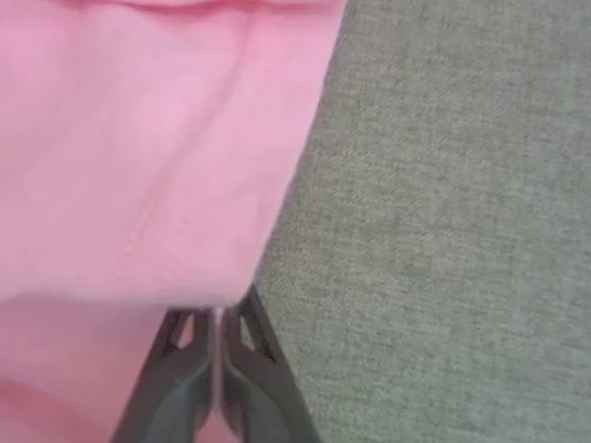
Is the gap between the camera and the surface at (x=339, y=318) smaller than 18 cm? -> yes
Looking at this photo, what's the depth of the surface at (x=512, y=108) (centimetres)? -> 12.9 cm
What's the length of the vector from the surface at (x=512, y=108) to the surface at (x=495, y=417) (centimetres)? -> 6.9 cm
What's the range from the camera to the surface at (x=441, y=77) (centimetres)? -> 12.9 cm
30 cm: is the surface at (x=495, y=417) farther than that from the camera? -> no
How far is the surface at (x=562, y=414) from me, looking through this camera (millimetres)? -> 114 mm
